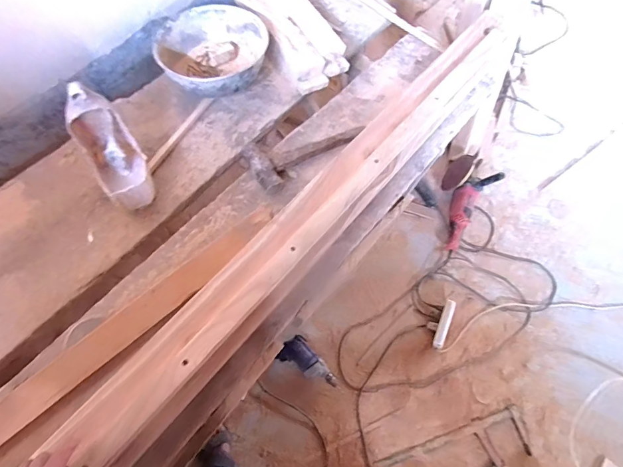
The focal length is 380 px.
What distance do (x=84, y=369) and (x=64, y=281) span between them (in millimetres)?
199

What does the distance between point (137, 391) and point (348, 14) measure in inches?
45.39

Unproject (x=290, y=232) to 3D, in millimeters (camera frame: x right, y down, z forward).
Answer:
(-43, 1, 745)

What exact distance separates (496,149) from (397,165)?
128.8 centimetres

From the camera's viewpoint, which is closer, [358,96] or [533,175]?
[358,96]

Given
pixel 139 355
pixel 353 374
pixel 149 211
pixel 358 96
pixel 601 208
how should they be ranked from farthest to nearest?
1. pixel 601 208
2. pixel 353 374
3. pixel 358 96
4. pixel 149 211
5. pixel 139 355

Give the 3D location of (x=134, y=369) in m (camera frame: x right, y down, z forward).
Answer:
(-0.298, 0.229, 0.602)

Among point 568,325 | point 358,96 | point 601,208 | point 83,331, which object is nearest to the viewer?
point 83,331

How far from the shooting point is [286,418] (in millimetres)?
1299

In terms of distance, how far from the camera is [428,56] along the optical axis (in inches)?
47.28

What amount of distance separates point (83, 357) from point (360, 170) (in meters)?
0.650

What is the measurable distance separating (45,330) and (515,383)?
159.2 cm

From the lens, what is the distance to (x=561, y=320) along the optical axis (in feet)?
5.497

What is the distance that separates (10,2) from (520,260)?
1.936 m

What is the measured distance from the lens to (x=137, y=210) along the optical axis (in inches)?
31.12

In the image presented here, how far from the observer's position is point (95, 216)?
0.808 metres

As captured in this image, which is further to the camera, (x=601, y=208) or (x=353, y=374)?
(x=601, y=208)

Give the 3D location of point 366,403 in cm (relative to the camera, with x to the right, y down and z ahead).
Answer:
(19.7, 63.4, 138.9)

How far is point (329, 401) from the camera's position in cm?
135.0

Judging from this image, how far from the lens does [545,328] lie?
1635 mm

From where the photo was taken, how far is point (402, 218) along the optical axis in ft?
5.766

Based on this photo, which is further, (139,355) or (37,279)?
(37,279)

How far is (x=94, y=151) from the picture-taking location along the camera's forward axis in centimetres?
82.1
